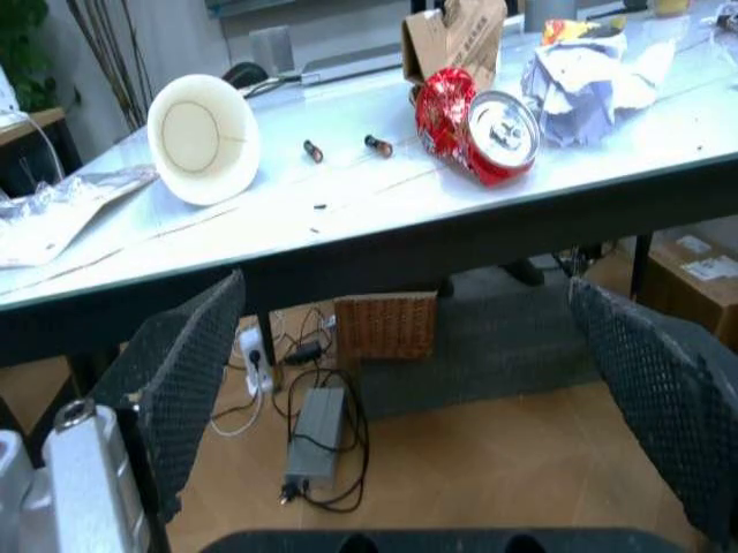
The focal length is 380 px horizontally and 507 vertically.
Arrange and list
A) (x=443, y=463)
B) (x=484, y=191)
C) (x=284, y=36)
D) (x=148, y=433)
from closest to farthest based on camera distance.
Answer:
(x=148, y=433) → (x=484, y=191) → (x=443, y=463) → (x=284, y=36)

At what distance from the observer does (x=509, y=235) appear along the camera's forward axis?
267 mm

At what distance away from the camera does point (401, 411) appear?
115.4cm

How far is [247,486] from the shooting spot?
106.0 centimetres

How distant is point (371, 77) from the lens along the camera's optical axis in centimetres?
66.2

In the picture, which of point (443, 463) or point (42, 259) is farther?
point (443, 463)

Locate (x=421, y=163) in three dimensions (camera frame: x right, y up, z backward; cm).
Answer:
(4.9, 7.4, -33.0)

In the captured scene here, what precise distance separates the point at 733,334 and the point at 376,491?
1.038 meters

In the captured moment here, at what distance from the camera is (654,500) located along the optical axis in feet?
2.885

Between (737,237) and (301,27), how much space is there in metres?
2.255

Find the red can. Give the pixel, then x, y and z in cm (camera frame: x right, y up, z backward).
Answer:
(479, 128), at (8.1, 7.9, -26.8)

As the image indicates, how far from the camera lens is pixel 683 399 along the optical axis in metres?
0.078

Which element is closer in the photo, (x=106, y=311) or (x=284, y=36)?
(x=106, y=311)

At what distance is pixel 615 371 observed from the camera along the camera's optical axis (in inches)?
3.93

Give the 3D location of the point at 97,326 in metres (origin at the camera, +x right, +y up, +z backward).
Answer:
(-0.202, -0.030, -0.278)

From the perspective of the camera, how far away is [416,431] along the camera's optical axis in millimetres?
1108

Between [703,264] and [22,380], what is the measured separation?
2.547m

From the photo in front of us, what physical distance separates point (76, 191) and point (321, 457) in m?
0.811
